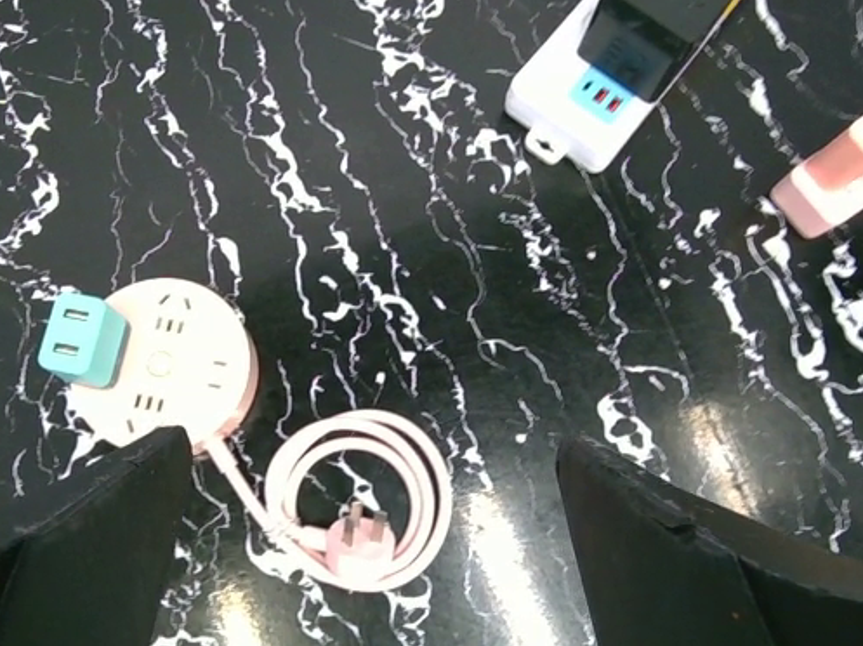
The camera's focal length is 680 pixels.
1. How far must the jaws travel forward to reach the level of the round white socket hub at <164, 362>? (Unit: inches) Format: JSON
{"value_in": 6.4}
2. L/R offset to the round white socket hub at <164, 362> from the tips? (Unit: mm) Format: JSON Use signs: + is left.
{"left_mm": 120}
